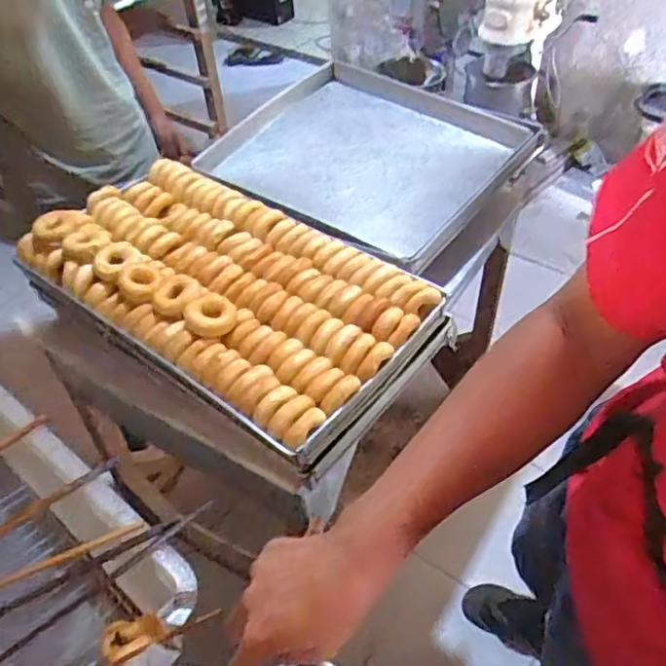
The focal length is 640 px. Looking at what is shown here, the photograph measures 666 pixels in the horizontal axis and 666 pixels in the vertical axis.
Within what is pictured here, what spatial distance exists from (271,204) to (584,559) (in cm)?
79.7

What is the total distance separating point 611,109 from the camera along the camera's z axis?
8.381ft

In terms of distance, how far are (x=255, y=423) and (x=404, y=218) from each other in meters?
0.547

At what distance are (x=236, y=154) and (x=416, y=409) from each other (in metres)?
0.766

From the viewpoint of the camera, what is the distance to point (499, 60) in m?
2.236

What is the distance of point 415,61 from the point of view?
257.9 centimetres

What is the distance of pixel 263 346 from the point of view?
0.910m

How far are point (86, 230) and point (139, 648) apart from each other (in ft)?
2.200

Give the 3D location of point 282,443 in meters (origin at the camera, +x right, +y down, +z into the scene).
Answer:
(-0.063, 0.139, 0.807)

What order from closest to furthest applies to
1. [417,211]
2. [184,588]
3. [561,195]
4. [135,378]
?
[184,588]
[135,378]
[417,211]
[561,195]

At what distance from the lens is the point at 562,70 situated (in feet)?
8.016

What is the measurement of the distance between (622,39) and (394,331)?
2088mm

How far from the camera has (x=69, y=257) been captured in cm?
102.7

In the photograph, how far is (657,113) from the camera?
2.379 m

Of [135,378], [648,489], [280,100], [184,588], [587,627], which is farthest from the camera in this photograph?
[280,100]

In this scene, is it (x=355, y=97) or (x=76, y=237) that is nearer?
(x=76, y=237)

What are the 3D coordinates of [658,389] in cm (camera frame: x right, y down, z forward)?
(27.9, 4.9, 55.0)

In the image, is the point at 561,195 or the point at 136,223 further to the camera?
the point at 561,195

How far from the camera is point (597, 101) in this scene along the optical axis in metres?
2.551

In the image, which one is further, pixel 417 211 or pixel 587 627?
pixel 417 211

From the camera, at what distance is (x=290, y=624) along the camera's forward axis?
46.9 cm

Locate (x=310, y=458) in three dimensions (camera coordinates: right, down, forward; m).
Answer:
(-0.030, 0.163, 0.835)

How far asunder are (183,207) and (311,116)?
41.6cm
